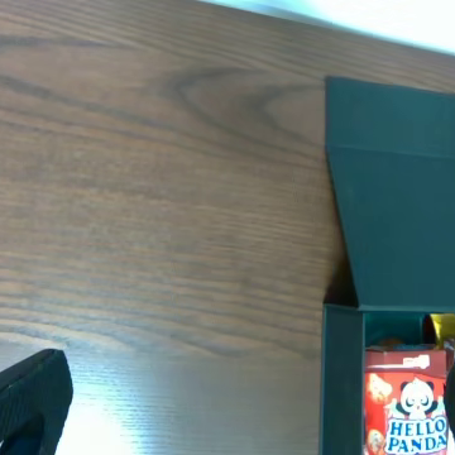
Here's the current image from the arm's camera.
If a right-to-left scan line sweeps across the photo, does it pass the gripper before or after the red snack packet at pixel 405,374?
after
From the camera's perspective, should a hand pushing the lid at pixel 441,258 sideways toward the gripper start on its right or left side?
right
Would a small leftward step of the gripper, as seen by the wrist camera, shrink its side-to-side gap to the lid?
no
